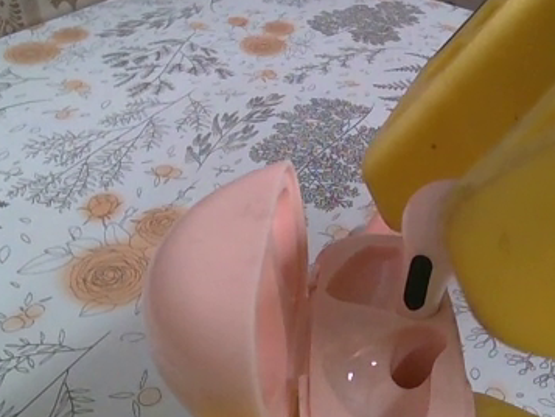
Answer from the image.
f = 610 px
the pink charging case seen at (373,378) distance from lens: 3.0 in.
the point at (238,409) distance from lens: 2.4 in.
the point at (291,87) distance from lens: 18.7 in.
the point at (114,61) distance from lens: 19.8 in.
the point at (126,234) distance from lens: 13.5 in.
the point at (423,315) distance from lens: 3.1 in.
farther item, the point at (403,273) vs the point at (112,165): The point at (112,165).
